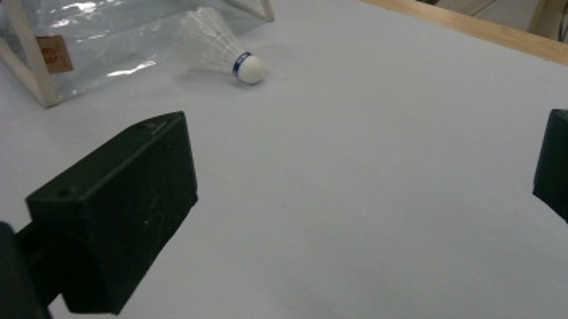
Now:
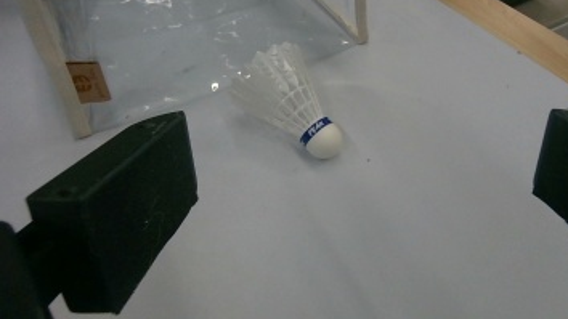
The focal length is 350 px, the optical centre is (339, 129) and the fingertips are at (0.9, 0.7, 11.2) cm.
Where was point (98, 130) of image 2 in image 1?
[65, 100]
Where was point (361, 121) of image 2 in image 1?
[278, 61]
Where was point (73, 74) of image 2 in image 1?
[41, 47]
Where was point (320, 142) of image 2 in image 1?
[248, 67]
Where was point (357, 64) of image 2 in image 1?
[269, 33]
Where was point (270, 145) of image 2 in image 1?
[210, 84]
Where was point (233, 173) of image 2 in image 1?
[185, 104]
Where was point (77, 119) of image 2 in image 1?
[46, 88]
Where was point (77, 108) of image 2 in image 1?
[46, 78]
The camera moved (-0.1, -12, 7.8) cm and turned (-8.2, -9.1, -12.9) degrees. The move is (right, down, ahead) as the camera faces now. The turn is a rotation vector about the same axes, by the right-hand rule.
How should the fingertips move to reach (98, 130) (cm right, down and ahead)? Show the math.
Same point in image 1: (65, 100)
Lens distortion: small
Without the rotation = (65, 100) rotated by (8.2, 9.1, 12.9) degrees = (155, 3)
Shift in y = 3 - 130 = -127 px
Pixels from centre = 3 - 129 = -126 px
Depth = (focal length × move down - pixels from centre × move ahead) / shift = (350 × (-12) - (-126) × 7.8) / (-127) = (-4200 - (-982.8)) / (-127) = -3217.2 / (-127) = 25.3 cm
Right of the camera ≈ -17.6 cm
Down from the camera ≈ 0.1 cm
Offset = (right, down, depth) - fingertips = (-17.6, 0.1, 25.3) - (0.9, 0.7, 11.2) = (-18.5, -0.6, 14.1) cm
Between the fingers? no
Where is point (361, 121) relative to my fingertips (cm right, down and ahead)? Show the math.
Same point in image 1: (278, 61)
Lens distortion: small
Without the rotation = (278, 61) rotated by (8.2, 9.1, 12.9) degrees = (355, 2)
Shift in y = 2 - 121 = -119 px
Pixels from centre = 2 - 129 = -127 px
Depth = (focal length × move down - pixels from centre × move ahead) / shift = (350 × (-12) - (-127) × 7.8) / (-119) = (-4200 - (-990.6)) / (-119) = -3209.4 / (-119) = 27.0 cm
Right of the camera = (x - centre x) × depth / focal length = (361 - 339) × 27.0 / 350 = 1.7 cm
Down from the camera = (y - centre y) × depth / focal length = (121 - 129) × 27.0 / 350 = -0.6 cm
Offset = (right, down, depth) - fingertips = (1.7, -0.6, 27.0) - (0.9, 0.7, 11.2) = (0.8, -1.3, 15.8) cm
Between the fingers? no
